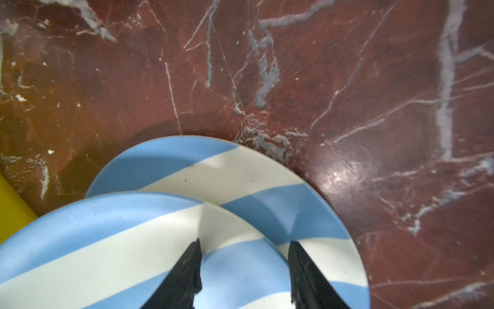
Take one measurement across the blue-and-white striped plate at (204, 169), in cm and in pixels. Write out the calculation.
Real span ≈ 14.5 cm
Opposite edges: (122, 153), (358, 252)
Apparent span = sqrt((358 - 122)^2 + (252 - 153)^2) = 256 px
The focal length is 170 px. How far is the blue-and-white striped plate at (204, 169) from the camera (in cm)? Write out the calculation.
Depth = focal length * real span / apparent span = 170 * 14.5 / 256 = 9.6 cm
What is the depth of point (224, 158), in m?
0.097
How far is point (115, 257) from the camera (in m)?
0.104
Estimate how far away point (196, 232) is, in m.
0.097
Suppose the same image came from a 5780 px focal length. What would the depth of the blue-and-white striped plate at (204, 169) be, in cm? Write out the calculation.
Depth = focal length * real span / apparent span = 5780 * 14.5 / 256 = 327.4 cm
